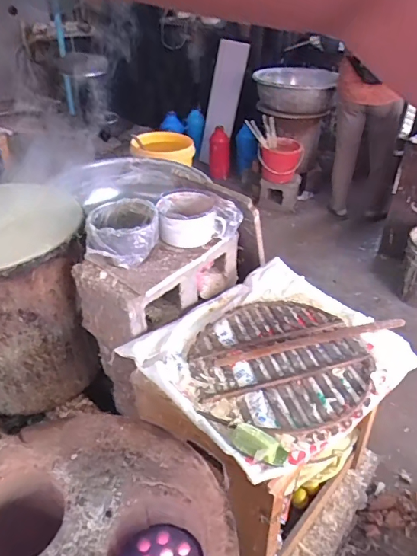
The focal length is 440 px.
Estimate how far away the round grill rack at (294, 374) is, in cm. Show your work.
Edge pixels: (186, 362), (373, 362)
Physical span ≈ 39.6 cm
Span in pixels = 373 - 186 = 187 px
Depth = focal length · physical span / span in pixels = 440 · 39.6 / 187 = 93.2 cm
